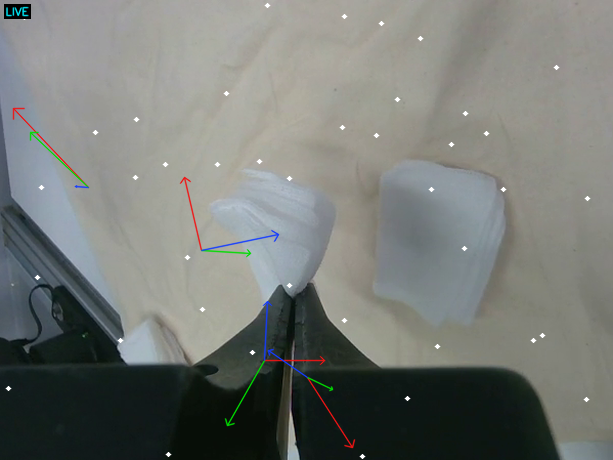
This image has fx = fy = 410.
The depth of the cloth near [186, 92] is 28.2 cm.
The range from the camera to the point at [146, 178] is 33.9 cm.
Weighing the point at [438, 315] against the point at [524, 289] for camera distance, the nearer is the point at [524, 289].
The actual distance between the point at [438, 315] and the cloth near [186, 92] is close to 21.9 cm.
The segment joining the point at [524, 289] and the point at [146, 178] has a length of 29.0 cm.
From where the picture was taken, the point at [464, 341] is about 19.4 cm away.
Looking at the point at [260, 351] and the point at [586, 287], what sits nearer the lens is the point at [260, 351].
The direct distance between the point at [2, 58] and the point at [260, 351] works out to 58.7 cm.
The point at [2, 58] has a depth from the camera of 48.9 cm.
